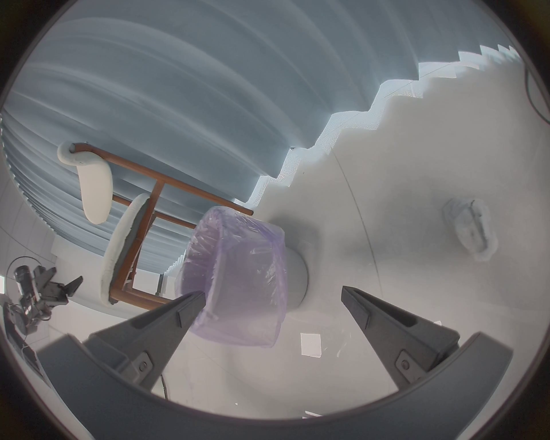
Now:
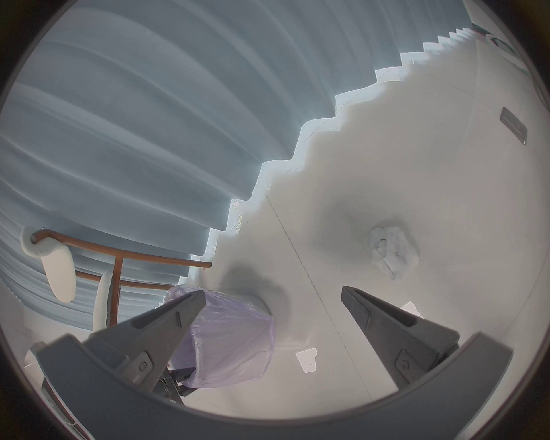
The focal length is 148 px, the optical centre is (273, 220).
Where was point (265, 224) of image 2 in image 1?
[325, 176]
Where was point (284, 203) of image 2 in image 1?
[351, 156]
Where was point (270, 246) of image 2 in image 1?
[327, 199]
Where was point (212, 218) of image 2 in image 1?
[266, 161]
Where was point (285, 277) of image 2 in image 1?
[338, 235]
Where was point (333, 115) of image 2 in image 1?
[416, 79]
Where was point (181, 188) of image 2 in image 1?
[241, 121]
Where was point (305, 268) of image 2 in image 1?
[365, 228]
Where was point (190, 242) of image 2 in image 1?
[236, 185]
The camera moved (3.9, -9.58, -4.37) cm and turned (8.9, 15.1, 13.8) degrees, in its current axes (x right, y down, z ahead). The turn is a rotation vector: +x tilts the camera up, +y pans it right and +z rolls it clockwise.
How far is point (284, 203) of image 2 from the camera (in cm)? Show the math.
In image 1: (351, 156)
Lens distortion: too large to triangulate
Estimated depth ≈ 47.5 cm
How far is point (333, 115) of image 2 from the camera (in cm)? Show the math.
In image 1: (416, 79)
Lens distortion: too large to triangulate
Estimated depth ≈ 39.8 cm
